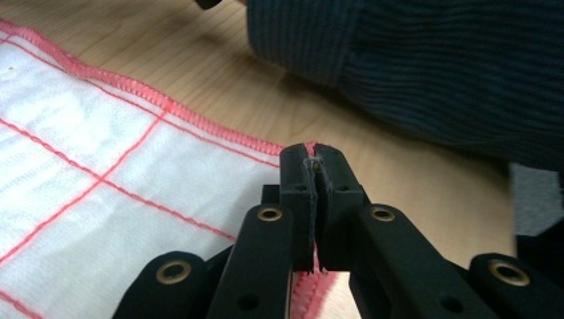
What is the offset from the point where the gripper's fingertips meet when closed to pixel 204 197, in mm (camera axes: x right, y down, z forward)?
(-45, 9, 16)

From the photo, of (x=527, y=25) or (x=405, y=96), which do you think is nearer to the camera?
(x=527, y=25)

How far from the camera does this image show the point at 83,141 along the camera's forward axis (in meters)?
0.133

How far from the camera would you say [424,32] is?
11.5cm

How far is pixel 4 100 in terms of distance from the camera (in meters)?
0.137

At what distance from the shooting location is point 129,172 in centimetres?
12.9

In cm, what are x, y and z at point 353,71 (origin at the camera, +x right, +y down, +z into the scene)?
(3.3, -4.1, 13.5)

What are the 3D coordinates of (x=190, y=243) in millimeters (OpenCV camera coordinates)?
(-37, 34, 118)

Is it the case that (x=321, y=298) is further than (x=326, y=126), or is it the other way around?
(x=326, y=126)

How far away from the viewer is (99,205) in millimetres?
119

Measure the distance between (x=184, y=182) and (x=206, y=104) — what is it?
49mm

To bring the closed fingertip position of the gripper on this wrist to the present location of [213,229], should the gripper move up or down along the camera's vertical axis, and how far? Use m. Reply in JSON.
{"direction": "down", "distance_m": 0.022}

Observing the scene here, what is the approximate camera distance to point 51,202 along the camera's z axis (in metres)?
0.117

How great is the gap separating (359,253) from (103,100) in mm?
145

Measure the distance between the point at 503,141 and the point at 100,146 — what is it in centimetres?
18.5

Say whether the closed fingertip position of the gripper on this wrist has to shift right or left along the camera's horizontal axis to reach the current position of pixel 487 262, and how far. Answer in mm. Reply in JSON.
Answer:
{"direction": "right", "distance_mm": 32}

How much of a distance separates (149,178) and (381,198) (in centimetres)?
11.2

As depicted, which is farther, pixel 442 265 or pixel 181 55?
pixel 181 55

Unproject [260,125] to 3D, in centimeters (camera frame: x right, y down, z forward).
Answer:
(-1.2, -1.9, 15.7)

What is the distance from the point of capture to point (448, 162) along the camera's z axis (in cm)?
16.8

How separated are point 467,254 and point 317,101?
11.2 centimetres

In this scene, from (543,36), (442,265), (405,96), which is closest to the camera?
(442,265)

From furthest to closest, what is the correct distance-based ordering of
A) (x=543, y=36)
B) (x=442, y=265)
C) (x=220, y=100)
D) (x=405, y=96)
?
(x=220, y=100) → (x=405, y=96) → (x=543, y=36) → (x=442, y=265)

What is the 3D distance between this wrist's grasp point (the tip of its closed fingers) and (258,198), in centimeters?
3.1

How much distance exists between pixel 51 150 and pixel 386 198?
0.159 metres

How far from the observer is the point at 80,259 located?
108mm

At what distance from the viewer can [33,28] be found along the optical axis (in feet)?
0.541
